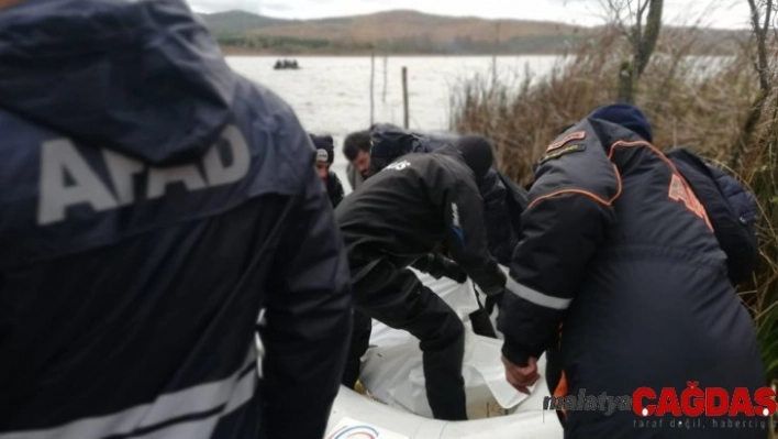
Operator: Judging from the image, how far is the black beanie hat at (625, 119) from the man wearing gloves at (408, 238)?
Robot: Around 1.40 metres
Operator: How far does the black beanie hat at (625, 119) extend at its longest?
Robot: Around 0.21 metres
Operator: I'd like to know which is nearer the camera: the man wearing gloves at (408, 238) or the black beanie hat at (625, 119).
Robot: The black beanie hat
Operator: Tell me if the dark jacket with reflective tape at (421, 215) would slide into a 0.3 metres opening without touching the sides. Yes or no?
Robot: No
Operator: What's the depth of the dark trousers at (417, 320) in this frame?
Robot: Around 4.72 metres
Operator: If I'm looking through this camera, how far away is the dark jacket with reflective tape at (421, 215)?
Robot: Around 4.76 metres
